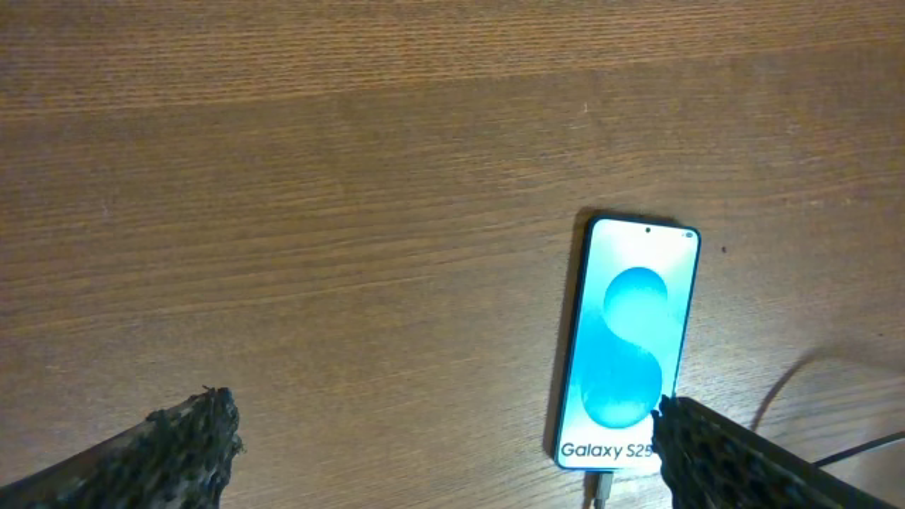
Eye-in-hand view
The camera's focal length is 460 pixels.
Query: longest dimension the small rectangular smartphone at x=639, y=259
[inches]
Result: 6.2 inches
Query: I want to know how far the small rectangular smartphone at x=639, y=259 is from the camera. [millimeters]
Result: 278 millimeters
